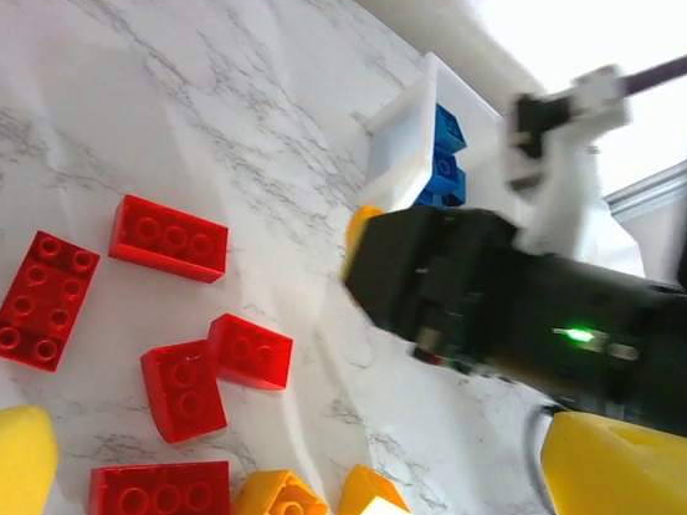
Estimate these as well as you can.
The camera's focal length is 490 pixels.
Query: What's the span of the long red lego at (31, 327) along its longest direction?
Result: 2.4 inches
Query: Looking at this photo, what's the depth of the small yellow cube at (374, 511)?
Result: 11.3 inches
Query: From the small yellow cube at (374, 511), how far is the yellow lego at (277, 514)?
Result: 3.1 inches
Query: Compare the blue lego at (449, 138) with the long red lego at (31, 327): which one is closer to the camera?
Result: the long red lego
